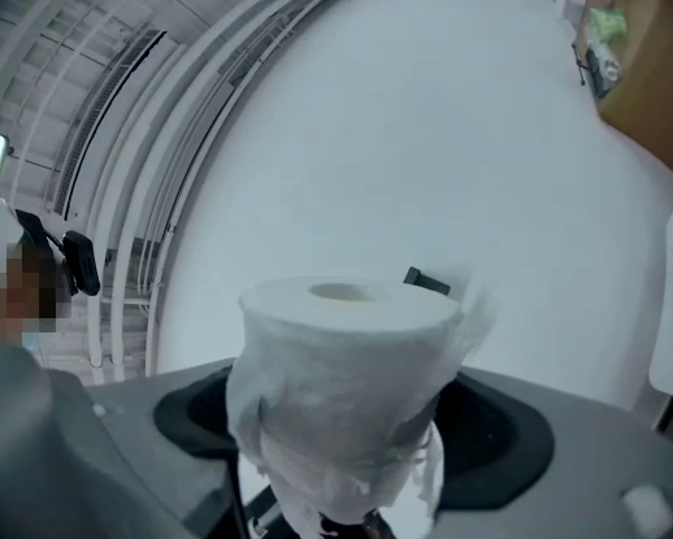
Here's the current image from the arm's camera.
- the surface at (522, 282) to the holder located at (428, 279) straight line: 242 mm
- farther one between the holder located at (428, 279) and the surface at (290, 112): the surface at (290, 112)
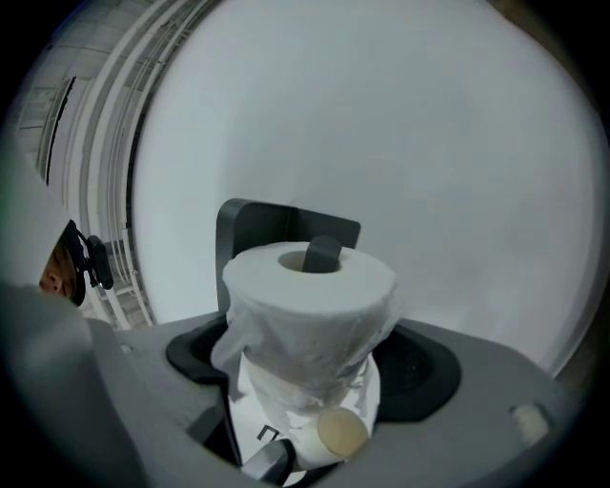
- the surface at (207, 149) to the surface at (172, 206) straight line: 235 mm
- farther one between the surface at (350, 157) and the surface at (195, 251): the surface at (195, 251)
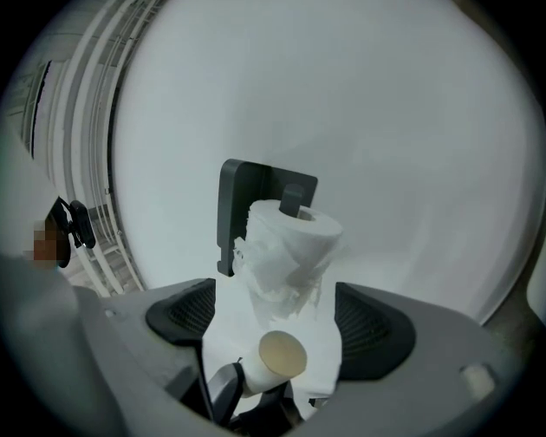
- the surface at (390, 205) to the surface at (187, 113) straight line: 497 mm
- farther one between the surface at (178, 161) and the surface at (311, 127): the surface at (178, 161)
